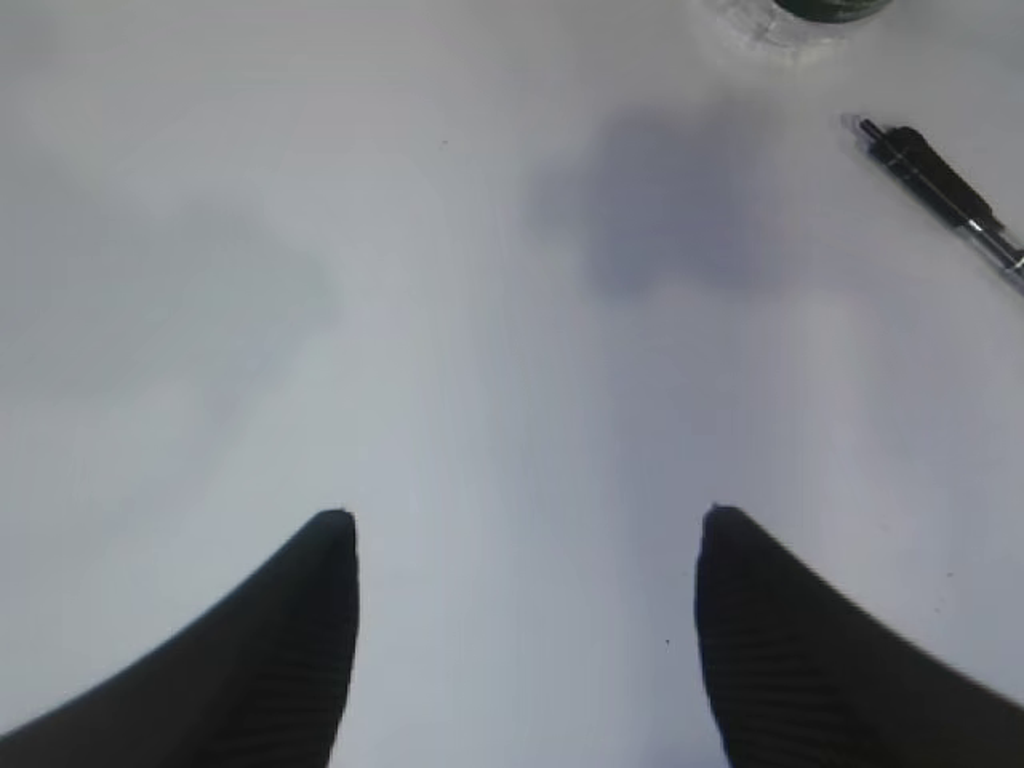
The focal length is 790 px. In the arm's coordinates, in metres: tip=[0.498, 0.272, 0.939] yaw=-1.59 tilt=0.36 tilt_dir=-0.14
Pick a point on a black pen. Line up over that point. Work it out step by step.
Black pen: at (901, 151)
Where the gripper would land: (499, 440)
Offset right in the picture: about 0.142 m
Offset up in the picture: about 0.106 m
Picture right, in the arm's axes = (cos(yaw), sin(yaw)) = (cos(-1.59), sin(-1.59)) = (-0.019, -1.000)
Picture up, in the arm's axes = (-sin(yaw), cos(yaw)) = (1.000, -0.019)
Move = offset right * picture right + offset up * picture up = 0.142 * (-0.019, -1.000) + 0.106 * (1.000, -0.019) = (0.103, -0.144) m
Target = tip + move = (0.498, 0.272) + (0.103, -0.144) = (0.601, 0.128) m
Length of the move = sqrt(0.103^2 + (-0.144)^2) = 0.177 m
Already lined up (within 0.02 m)? 0.177 >= 0.02, so no
